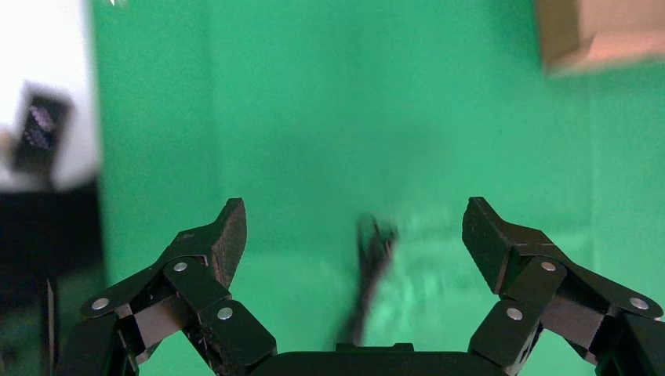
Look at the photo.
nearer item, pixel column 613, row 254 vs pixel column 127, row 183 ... Pixel column 127, row 183.
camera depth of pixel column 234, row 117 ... 27.3 cm.
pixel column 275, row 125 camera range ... 27.7 cm.
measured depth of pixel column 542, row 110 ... 30.1 cm.
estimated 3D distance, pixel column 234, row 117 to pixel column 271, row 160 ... 4.5 cm.
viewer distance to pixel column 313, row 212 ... 28.2 cm.
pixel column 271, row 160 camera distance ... 27.7 cm.
